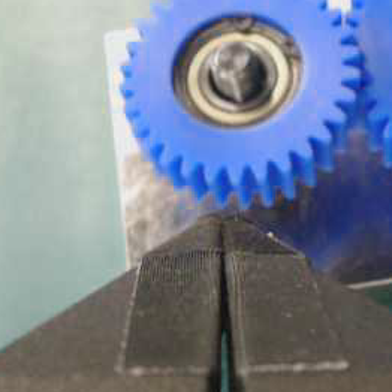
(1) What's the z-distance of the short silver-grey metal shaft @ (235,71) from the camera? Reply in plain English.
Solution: From the viewpoint of this photo, the short silver-grey metal shaft @ (235,71) is 23.5 centimetres away.
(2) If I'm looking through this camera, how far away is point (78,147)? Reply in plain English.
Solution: Looking through the camera, point (78,147) is about 32.2 centimetres away.
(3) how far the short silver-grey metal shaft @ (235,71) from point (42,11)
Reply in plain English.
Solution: The 3D distance between the short silver-grey metal shaft @ (235,71) and point (42,11) comes to 13.0 centimetres.
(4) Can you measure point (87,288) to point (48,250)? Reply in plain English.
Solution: Point (87,288) and point (48,250) sit about 1.8 centimetres from each other.
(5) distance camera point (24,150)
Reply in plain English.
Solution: From the viewpoint of this photo, point (24,150) is 32.5 centimetres away.
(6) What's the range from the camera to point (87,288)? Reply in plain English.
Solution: In this image, the depth of point (87,288) is roughly 30.5 centimetres.
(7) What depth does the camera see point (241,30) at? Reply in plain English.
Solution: From where the picture was taken, point (241,30) is about 24.7 centimetres away.
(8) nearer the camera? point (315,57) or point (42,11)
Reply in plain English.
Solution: Of point (42,11) and point (315,57), the one nearer the lens is point (315,57).
